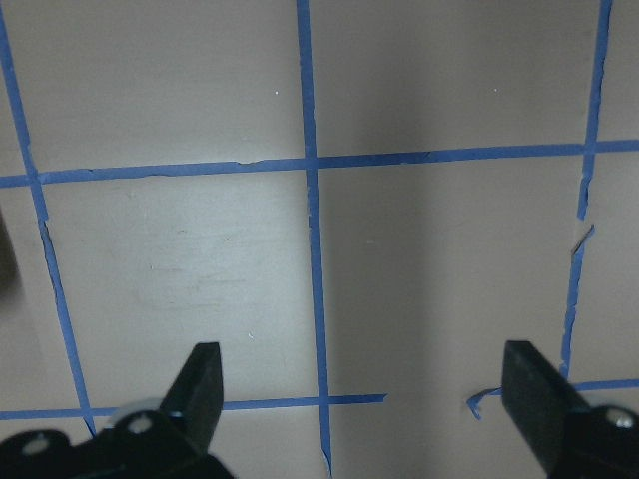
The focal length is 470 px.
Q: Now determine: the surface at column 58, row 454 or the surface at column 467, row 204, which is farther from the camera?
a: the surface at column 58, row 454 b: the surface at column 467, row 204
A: b: the surface at column 467, row 204
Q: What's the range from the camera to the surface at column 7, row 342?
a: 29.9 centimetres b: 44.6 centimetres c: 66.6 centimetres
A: b: 44.6 centimetres
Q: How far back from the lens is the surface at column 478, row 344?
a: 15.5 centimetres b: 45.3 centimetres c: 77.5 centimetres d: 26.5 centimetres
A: b: 45.3 centimetres
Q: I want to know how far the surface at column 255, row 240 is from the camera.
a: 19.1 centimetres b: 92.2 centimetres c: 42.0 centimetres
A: c: 42.0 centimetres
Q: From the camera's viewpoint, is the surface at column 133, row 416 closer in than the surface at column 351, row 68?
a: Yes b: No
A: a: Yes
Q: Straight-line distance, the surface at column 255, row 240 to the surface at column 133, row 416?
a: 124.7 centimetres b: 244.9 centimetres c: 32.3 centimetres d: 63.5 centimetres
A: c: 32.3 centimetres
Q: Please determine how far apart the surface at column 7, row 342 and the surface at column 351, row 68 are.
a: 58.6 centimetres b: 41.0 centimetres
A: b: 41.0 centimetres
